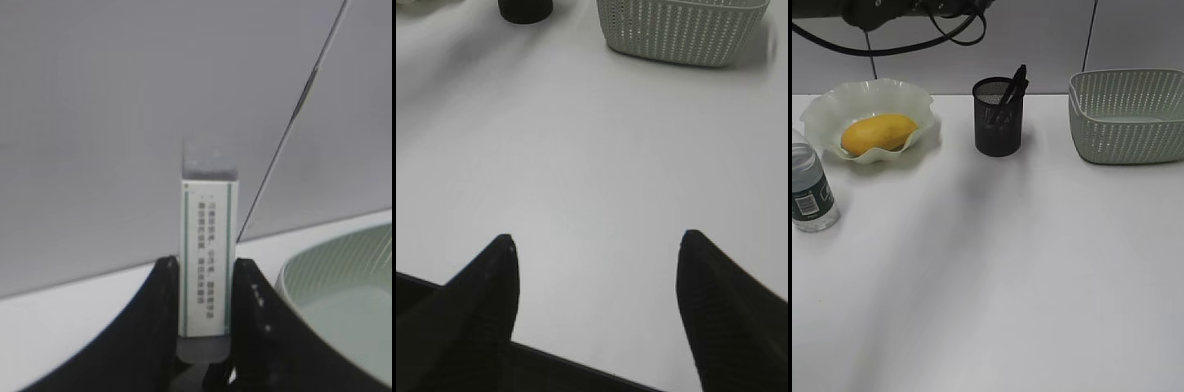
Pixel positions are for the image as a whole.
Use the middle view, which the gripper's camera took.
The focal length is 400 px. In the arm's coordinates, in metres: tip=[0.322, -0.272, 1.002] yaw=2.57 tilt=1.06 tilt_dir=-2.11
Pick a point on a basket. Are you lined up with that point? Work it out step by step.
Basket: at (681, 29)
Going straight down, the gripper lands at: (613, 391)
Gap right in the image ≈ 0.092 m
Gap up in the image ≈ 0.363 m
Image right, in the arm's axes = (cos(yaw), sin(yaw)) = (cos(2.57), sin(2.57)) = (-0.841, 0.541)
Image up, in the arm's axes = (-sin(yaw), cos(yaw)) = (-0.541, -0.841)
Move = gap right × image right + gap up × image up = 0.092 × (-0.841, 0.541) + 0.363 × (-0.541, -0.841) = (-0.274, -0.256) m
Target = tip + move = (0.322, -0.272) + (-0.274, -0.256) = (0.048, -0.528) m
Length of the move = √((-0.274)² + (-0.256)²) = 0.375 m
Lined up (within 0.02 m)? 0.375 ≥ 0.02, so no
